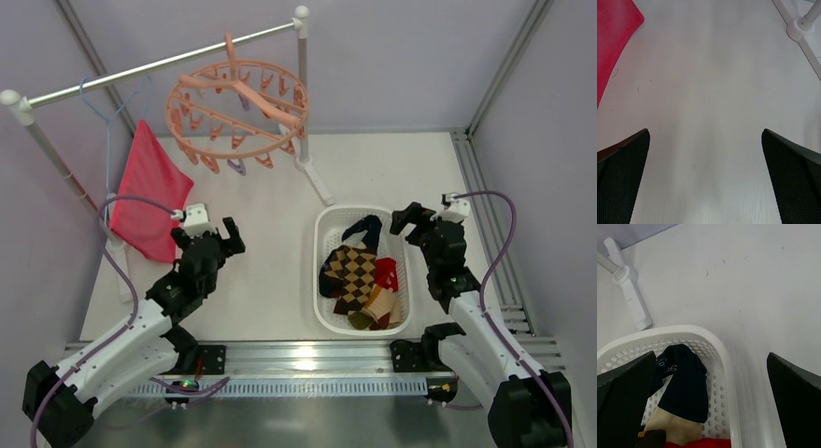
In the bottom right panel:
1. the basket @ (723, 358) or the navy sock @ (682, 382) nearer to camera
the basket
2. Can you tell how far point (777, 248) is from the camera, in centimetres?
around 34.0 cm
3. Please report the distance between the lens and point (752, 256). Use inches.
around 14.0 in
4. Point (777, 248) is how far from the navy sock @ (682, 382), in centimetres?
around 29.3 cm
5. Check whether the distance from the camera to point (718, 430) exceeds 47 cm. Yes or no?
no
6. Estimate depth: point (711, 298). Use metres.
around 0.354 m
